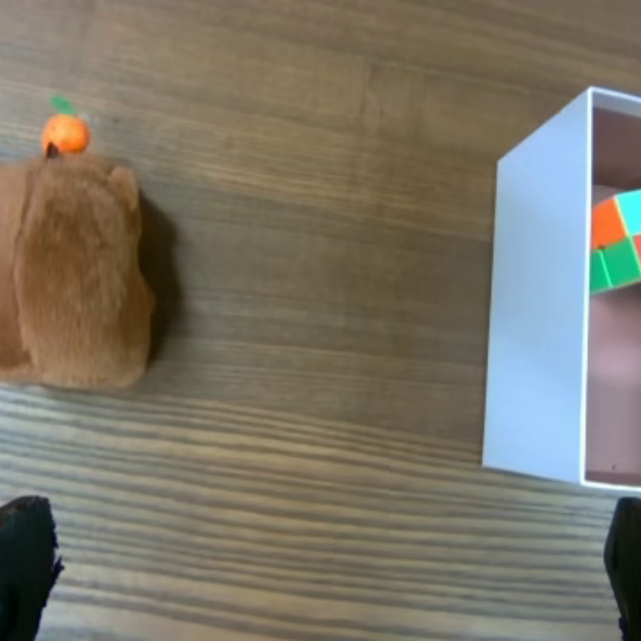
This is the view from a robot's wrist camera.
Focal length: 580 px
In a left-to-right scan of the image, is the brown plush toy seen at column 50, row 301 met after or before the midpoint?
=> before
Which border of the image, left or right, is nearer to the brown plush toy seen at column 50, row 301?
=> left
